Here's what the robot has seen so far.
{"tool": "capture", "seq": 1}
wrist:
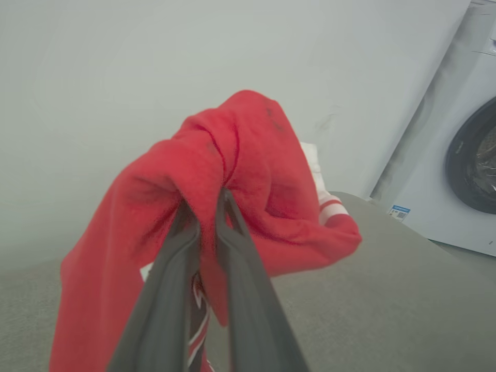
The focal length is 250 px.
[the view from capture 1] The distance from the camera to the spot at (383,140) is 96.7 centimeters.
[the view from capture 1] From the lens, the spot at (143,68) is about 39.7 centimeters away.
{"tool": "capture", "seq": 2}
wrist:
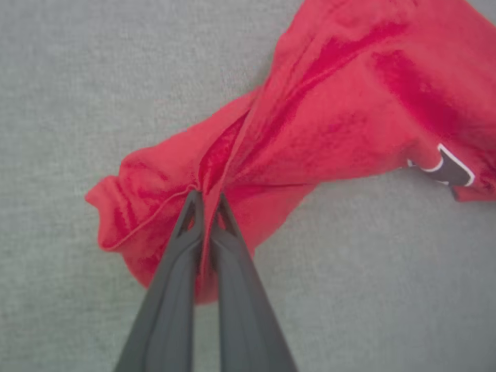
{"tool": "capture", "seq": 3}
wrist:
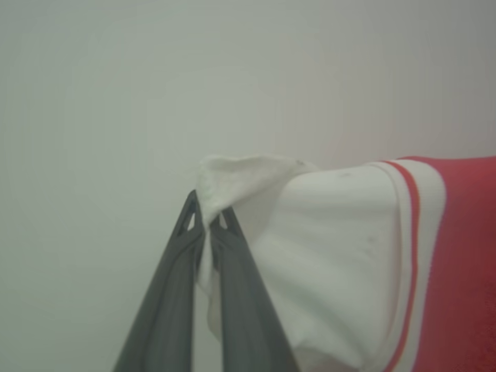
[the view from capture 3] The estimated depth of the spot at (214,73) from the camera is 23.1 centimeters.
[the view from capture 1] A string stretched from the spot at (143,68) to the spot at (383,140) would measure 87.4 centimeters.
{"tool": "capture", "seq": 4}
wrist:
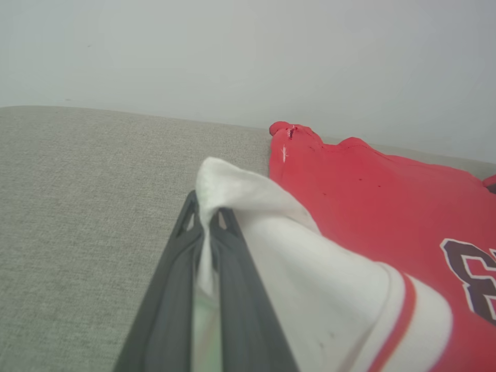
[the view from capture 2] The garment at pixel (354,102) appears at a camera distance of 16.4 centimeters.
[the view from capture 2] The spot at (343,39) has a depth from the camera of 17.7 centimeters.
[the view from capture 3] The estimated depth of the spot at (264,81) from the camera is 23.0 centimeters.
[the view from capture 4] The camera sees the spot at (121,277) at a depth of 15.3 centimeters.
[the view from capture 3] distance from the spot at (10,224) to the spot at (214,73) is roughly 25.5 centimeters
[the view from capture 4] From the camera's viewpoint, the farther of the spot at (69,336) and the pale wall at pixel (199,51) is the pale wall at pixel (199,51).
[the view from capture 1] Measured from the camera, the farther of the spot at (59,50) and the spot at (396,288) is the spot at (396,288).
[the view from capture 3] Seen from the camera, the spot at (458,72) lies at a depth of 24.0 centimeters.
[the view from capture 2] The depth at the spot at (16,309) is 11.8 centimeters.
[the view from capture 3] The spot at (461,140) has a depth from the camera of 25.4 centimeters.
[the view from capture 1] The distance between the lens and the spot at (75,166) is 41.1 centimeters.
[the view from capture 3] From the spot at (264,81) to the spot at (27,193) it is 25.3 centimeters.
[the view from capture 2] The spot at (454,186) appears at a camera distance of 20.8 centimeters.
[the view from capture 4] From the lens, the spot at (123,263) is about 15.9 centimeters away.
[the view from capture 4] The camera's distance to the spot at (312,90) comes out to 50.8 centimeters.
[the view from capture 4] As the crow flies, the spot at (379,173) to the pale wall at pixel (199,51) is 36.0 centimeters.
